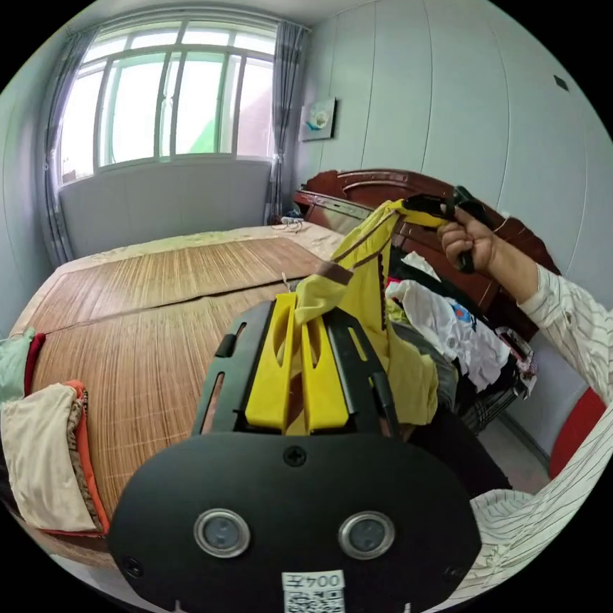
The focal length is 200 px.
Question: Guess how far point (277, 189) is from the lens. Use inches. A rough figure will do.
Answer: 91 in

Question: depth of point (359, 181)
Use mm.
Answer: 1591 mm

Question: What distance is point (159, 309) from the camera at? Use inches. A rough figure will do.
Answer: 28 in

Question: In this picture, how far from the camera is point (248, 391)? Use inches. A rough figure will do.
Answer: 3 in

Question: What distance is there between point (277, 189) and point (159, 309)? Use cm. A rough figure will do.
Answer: 222 cm

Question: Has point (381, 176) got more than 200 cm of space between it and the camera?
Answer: No

